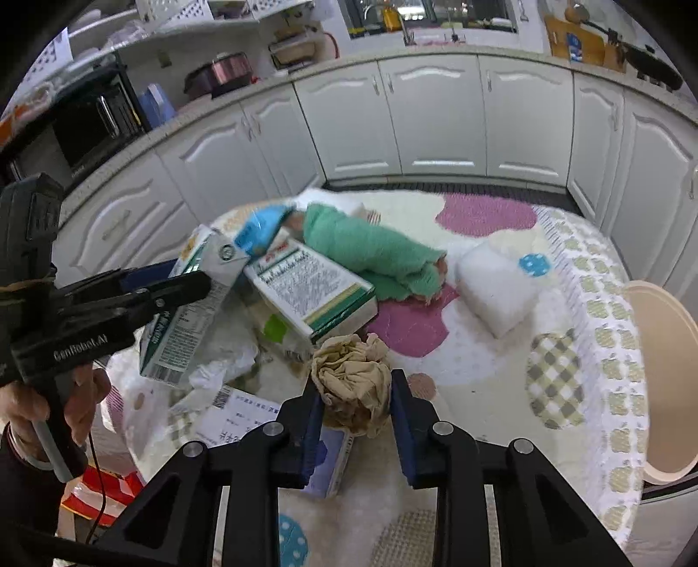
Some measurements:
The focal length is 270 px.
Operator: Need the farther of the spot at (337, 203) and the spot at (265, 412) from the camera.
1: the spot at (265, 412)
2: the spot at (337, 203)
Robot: 2
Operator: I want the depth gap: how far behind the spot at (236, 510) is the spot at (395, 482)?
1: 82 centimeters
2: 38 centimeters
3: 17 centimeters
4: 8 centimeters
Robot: 4
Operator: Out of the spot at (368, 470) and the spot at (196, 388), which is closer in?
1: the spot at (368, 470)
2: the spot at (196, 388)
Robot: 1
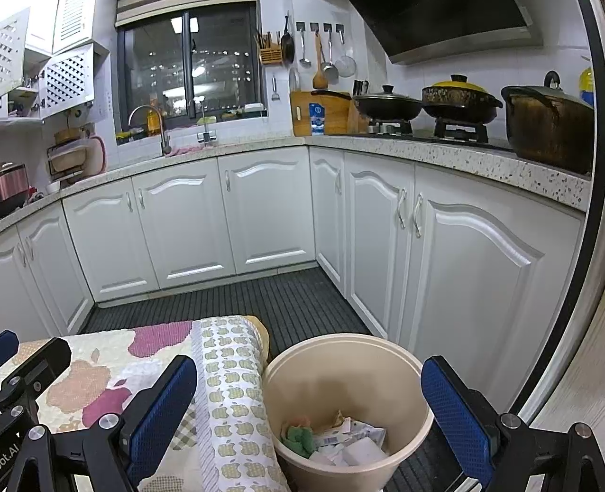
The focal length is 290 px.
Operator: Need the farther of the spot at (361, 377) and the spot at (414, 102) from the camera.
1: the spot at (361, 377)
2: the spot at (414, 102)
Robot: 2
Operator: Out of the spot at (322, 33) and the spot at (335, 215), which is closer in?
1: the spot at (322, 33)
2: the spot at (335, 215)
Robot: 2
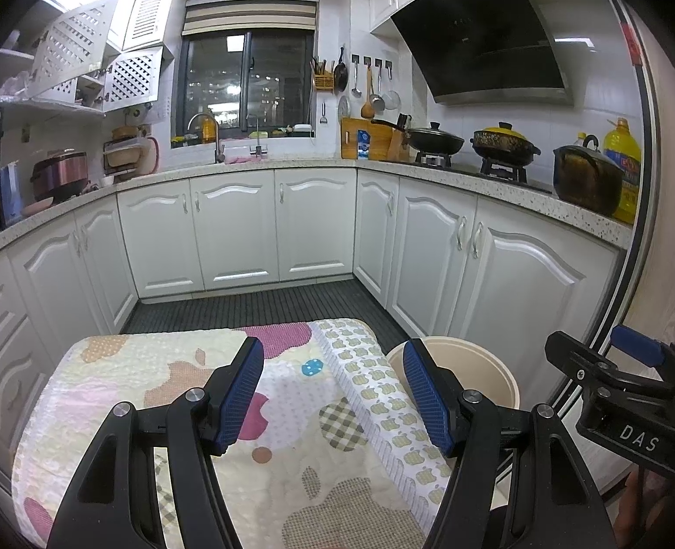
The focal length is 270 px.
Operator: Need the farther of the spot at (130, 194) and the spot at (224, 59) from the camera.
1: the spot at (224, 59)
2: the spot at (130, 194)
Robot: 1
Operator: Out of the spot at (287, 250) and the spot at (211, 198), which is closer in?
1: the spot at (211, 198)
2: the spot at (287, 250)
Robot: 1
